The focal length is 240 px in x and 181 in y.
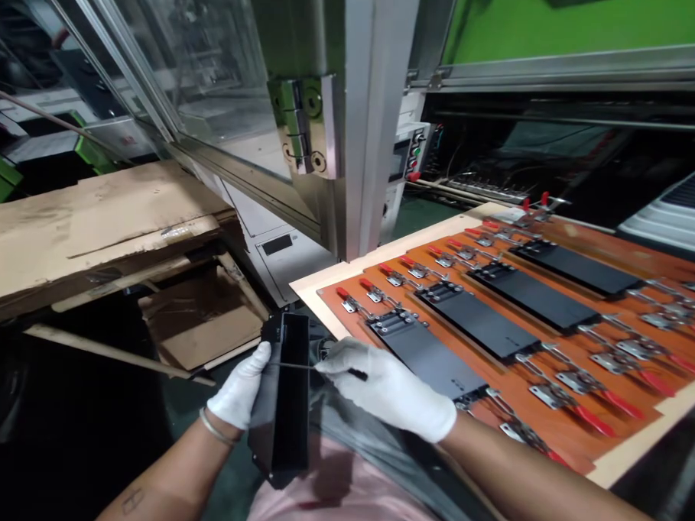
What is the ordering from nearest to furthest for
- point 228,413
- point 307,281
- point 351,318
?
point 228,413 < point 351,318 < point 307,281

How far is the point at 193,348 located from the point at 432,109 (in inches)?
82.93

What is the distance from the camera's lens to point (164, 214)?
1.240ft

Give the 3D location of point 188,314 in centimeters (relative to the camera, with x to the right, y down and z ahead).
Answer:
(-71.1, 32.5, 96.4)

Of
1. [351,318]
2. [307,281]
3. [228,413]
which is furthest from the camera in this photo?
[307,281]

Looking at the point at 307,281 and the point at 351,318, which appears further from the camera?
the point at 307,281

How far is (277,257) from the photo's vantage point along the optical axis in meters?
0.818

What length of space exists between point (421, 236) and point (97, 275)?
81.9 cm

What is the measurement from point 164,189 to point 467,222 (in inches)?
33.63

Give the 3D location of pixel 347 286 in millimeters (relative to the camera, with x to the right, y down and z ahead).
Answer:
(-3, 86, 621)

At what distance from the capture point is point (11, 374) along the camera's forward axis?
0.746 meters

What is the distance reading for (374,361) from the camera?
258 mm

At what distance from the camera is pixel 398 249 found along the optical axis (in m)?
0.755

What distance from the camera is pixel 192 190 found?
45.4 centimetres

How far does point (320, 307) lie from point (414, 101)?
30.64 inches

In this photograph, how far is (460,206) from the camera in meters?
1.968

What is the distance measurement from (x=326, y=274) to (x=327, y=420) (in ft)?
1.339

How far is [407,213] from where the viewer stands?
2.054 meters

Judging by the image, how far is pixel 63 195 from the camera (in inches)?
18.85

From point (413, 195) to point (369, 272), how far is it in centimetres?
165.1

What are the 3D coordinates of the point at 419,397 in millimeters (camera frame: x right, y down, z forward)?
(65, 174, 254)
